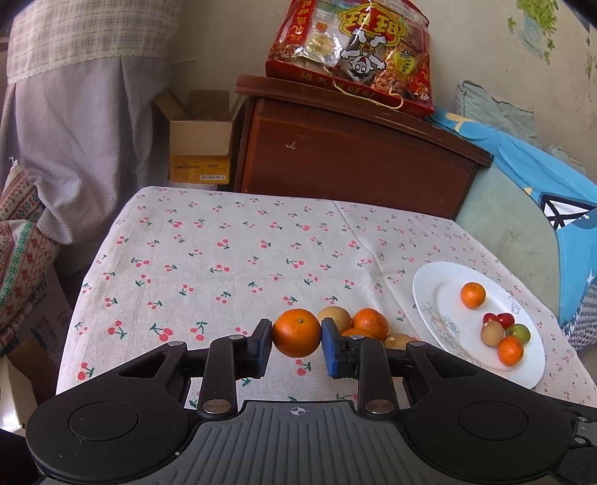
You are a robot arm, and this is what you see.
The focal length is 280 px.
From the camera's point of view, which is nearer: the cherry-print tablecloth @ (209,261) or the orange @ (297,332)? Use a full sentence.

For the cherry-print tablecloth @ (209,261) versus the orange @ (297,332), closer to the camera is the orange.

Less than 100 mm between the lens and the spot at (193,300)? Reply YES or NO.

NO.

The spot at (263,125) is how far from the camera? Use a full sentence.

By my estimate, the spot at (263,125) is 367 mm from the camera.

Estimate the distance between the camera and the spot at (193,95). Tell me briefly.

The spot at (193,95) sits 639 mm from the camera.

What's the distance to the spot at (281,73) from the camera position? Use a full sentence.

From the lens, the spot at (281,73) is about 502 mm away.

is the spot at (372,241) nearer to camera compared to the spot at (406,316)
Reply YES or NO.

NO.

